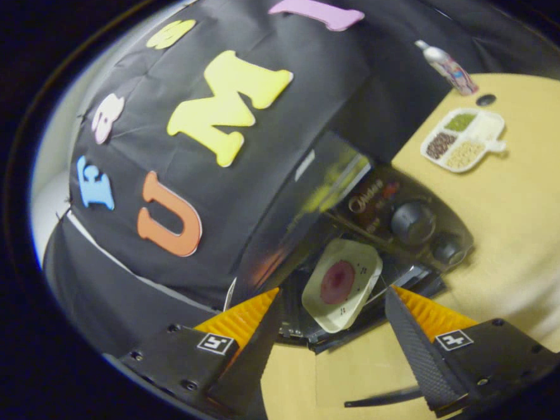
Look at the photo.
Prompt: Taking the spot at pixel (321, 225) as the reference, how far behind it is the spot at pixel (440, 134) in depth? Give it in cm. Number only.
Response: 13.7

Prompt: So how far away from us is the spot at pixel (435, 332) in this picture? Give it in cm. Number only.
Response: 6.0

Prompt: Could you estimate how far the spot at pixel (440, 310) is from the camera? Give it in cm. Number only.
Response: 7.8

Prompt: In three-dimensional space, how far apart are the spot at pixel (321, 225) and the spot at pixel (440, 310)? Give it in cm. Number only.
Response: 10.5

